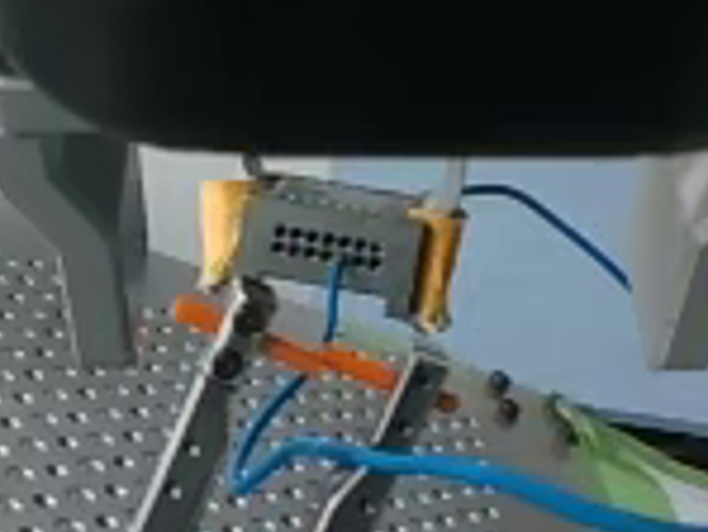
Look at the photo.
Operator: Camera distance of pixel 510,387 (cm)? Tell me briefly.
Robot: The distance between the lens and pixel 510,387 is 69.0 centimeters.
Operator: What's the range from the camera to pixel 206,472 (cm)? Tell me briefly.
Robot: Pixel 206,472 sits 19.5 centimeters from the camera.
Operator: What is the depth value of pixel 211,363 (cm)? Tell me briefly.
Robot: The estimated depth of pixel 211,363 from the camera is 18.9 centimeters.
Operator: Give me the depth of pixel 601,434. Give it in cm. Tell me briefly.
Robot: From where the picture was taken, pixel 601,434 is about 67.6 centimeters away.
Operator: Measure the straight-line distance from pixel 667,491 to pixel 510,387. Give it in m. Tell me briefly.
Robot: The Euclidean distance from pixel 667,491 to pixel 510,387 measures 0.087 meters.
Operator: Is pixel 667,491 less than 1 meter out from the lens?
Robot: Yes
